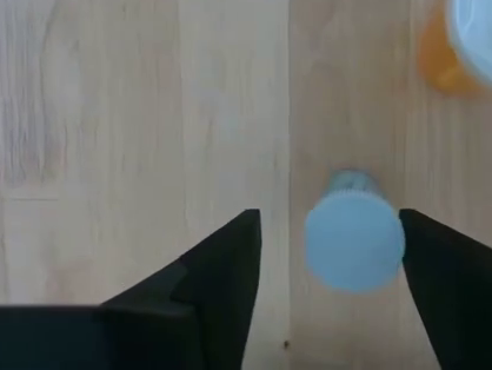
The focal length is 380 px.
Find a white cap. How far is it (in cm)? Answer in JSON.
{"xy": [353, 223], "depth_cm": 9.5}
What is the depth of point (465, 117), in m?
0.147
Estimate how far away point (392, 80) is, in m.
0.150
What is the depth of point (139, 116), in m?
0.165
